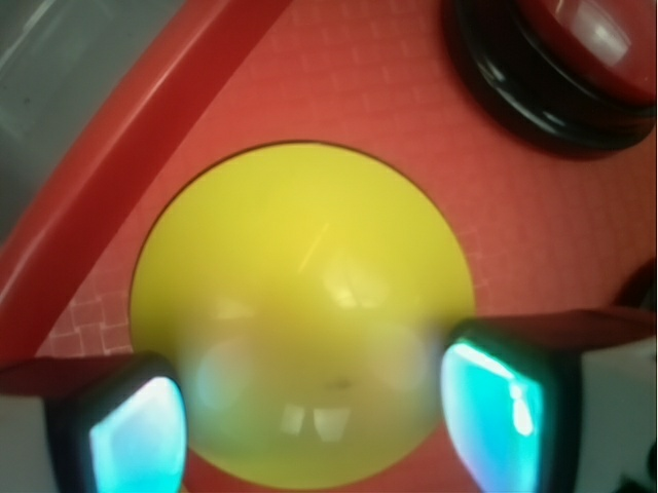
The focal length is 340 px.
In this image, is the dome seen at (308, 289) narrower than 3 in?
Yes
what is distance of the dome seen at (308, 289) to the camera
6.3 cm.
